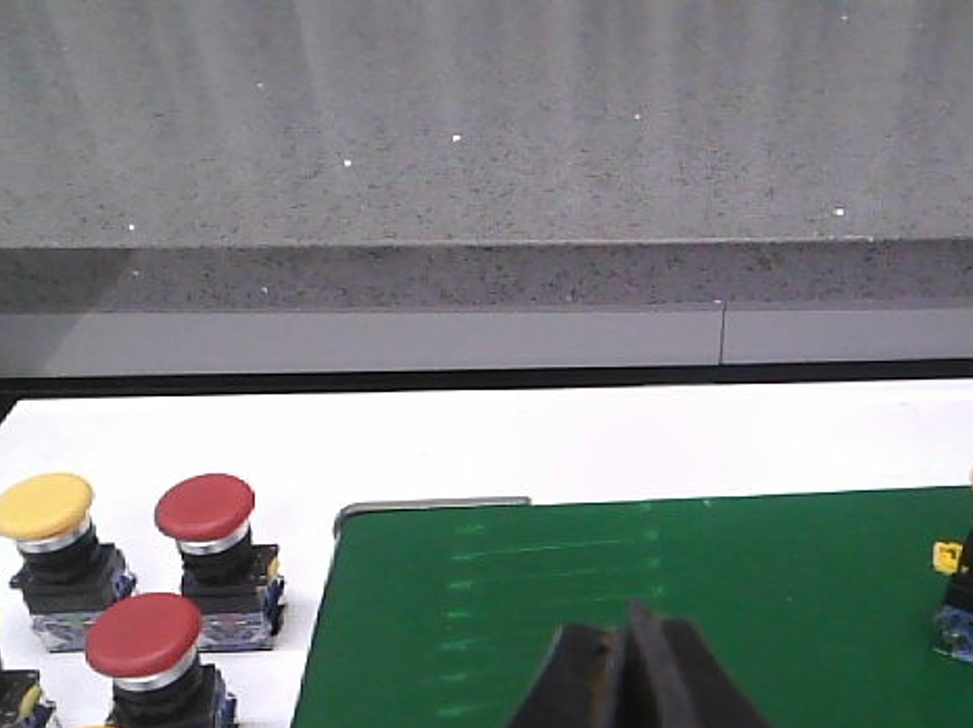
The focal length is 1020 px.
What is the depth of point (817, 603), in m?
0.375
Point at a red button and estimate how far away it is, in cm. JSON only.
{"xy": [143, 635], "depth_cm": 35.6}
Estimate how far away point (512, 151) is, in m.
0.651
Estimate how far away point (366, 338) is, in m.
0.594
